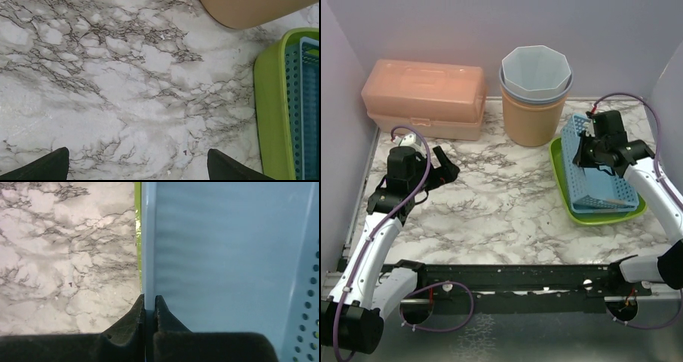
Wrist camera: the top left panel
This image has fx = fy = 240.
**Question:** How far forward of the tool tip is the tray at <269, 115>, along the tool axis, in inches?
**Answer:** around 8.8 in

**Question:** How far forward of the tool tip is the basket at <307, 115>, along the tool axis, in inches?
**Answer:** around 8.3 in

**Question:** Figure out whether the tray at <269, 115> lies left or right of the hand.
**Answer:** right

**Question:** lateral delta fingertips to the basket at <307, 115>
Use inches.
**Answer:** right 12.1 in

